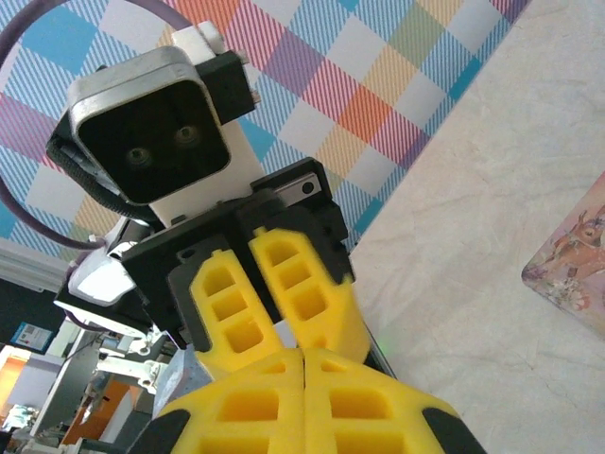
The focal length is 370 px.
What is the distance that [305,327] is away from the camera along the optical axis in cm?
11.7

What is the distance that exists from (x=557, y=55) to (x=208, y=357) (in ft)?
2.210

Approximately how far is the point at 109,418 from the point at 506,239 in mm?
3882

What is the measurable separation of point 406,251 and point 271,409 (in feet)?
1.998

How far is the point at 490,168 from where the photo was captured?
568mm

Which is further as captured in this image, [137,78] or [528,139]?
[528,139]

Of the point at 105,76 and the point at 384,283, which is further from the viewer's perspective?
the point at 384,283

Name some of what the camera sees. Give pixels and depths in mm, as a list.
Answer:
- pink tin [577,260]: 320 mm

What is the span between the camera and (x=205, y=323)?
0.122 m

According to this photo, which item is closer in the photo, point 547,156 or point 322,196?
point 322,196

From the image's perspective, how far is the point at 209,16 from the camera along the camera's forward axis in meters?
0.628

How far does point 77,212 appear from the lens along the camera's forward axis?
2.353 ft

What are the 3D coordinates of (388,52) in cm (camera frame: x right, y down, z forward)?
(17.7, -34.2, 71.8)

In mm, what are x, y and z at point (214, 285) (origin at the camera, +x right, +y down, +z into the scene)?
(-30, 21, 135)

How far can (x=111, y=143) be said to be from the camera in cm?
11.5

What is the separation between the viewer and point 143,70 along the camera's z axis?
4.51 inches

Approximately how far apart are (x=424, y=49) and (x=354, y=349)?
759 millimetres

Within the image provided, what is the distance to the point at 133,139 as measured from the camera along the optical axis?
0.118 m
